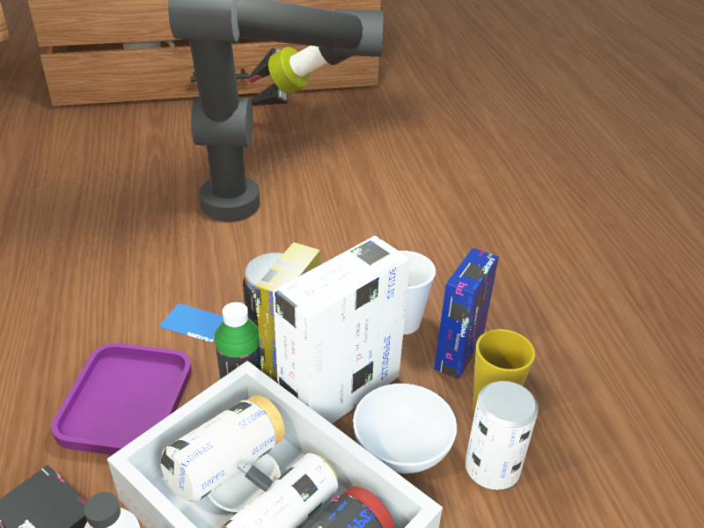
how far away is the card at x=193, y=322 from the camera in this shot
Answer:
106.8 cm
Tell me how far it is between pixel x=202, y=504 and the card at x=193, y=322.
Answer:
30.6 cm
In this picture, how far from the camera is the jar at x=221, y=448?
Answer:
78.9 cm
